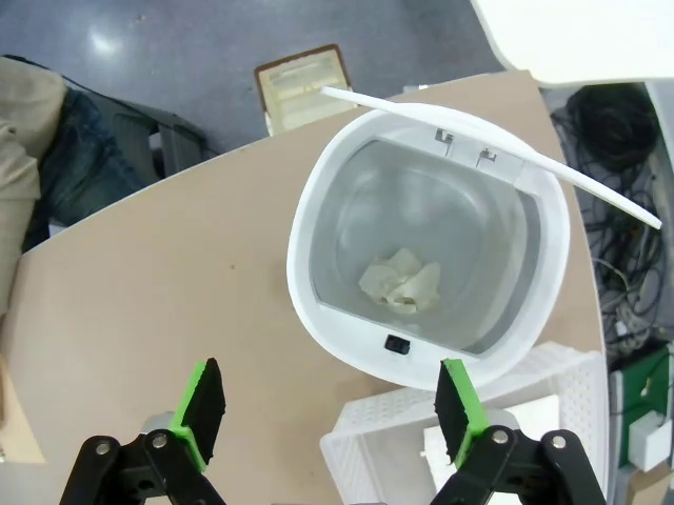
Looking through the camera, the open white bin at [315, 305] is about 18 centimeters away.
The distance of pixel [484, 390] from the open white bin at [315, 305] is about 14 centimeters.
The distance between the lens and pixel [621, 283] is 108 centimeters.
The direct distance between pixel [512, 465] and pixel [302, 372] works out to 26 centimeters.
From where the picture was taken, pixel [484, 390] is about 24 centimeters away.
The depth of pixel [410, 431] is 32 centimeters.
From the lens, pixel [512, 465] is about 8 centimeters away.
